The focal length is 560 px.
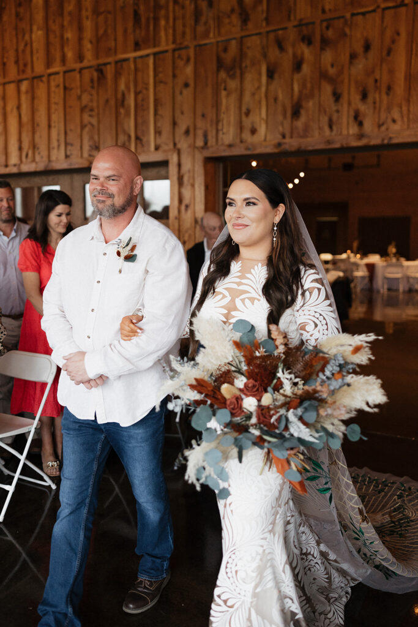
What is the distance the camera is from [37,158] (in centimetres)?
846

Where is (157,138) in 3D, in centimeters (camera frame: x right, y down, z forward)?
(-69, -233, 741)

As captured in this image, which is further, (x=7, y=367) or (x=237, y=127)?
(x=237, y=127)

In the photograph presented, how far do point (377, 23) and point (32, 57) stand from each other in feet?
17.0

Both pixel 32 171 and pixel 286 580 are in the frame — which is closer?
pixel 286 580

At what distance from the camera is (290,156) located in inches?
268

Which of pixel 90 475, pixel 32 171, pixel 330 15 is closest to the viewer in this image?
pixel 90 475

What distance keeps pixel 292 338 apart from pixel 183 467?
2.39 m

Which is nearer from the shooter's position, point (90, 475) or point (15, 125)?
point (90, 475)

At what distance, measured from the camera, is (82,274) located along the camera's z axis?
2.39 meters

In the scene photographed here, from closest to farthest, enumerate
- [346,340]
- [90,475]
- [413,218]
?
[346,340] < [90,475] < [413,218]

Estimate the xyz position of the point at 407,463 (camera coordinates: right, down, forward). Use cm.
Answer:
(151, 114, 423)

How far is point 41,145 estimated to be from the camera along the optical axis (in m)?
8.39

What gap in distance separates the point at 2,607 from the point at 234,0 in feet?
22.1

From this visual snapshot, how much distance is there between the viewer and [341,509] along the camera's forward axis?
2559 mm

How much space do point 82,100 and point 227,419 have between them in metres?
7.40

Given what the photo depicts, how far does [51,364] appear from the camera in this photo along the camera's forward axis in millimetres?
3518

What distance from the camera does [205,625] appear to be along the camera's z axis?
2461 millimetres

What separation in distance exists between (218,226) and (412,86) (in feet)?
8.09

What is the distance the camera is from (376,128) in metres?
5.96

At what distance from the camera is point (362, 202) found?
69.8ft

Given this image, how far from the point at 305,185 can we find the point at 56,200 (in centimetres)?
1878

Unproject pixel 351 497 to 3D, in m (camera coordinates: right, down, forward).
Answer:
(0.64, 0.83, 2.51)
